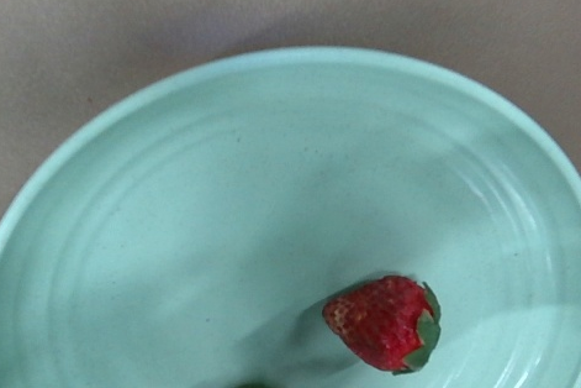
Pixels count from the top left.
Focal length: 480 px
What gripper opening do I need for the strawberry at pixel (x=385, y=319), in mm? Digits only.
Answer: 30
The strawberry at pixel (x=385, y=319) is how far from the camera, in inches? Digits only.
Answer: 5.8
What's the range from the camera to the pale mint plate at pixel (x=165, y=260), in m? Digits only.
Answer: 0.152
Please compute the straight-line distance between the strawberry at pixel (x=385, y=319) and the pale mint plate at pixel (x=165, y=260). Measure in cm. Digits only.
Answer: 7.1
